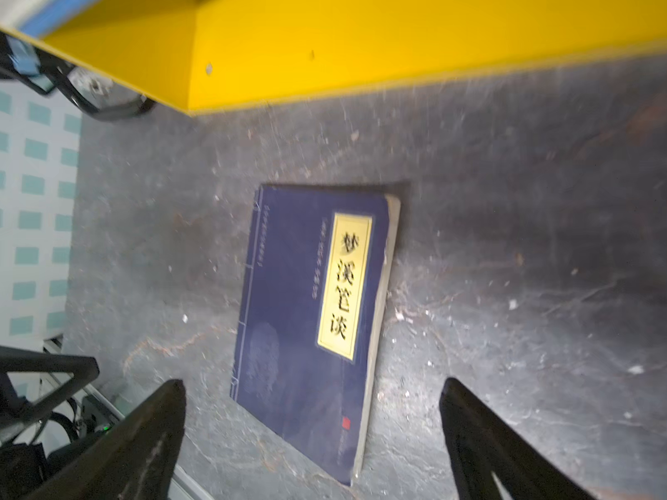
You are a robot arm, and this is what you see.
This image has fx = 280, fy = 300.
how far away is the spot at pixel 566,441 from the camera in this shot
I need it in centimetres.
Depth: 15.8 centimetres.

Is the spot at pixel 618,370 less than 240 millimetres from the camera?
yes

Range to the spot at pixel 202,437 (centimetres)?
About 28.8 centimetres.

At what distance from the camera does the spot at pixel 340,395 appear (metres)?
Roughly 0.205 metres.

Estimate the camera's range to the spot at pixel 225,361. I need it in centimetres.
27.6 centimetres.

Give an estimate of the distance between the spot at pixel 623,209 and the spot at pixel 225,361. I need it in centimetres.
approx 30.7 centimetres

